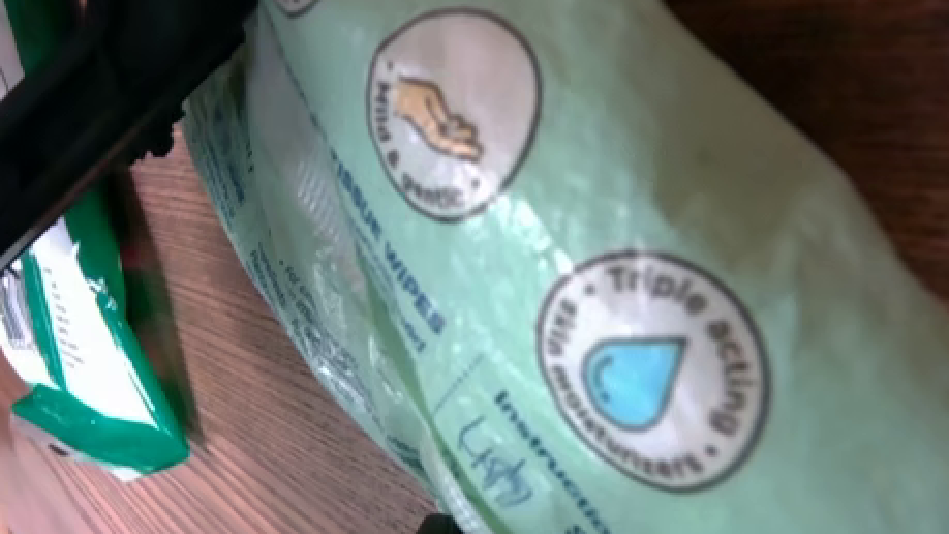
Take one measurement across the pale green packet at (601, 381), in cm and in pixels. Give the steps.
True span ≈ 5.2 cm
Opposite edges: (457, 519), (830, 163)
Apparent span = sqrt((830 - 457)^2 + (519 - 163)^2) = 516 px
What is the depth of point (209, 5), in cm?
6.7
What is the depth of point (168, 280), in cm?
16.7
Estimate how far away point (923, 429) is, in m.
0.05
